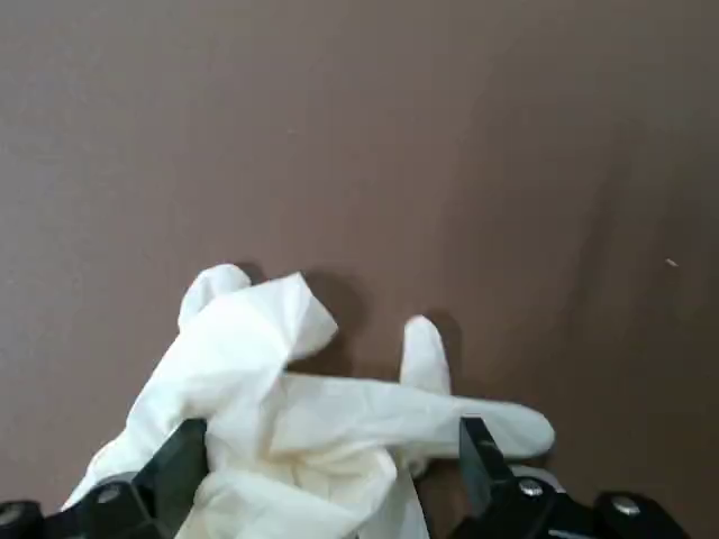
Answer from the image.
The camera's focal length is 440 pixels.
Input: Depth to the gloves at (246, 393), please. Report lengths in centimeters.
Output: 13.0 cm
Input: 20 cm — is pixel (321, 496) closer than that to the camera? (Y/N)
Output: Y
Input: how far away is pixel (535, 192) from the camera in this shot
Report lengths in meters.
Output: 0.163 m
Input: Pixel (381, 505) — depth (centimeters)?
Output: 13.1 cm
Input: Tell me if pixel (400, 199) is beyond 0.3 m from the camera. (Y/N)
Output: N
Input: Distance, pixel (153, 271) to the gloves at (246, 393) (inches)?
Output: 2.0 in
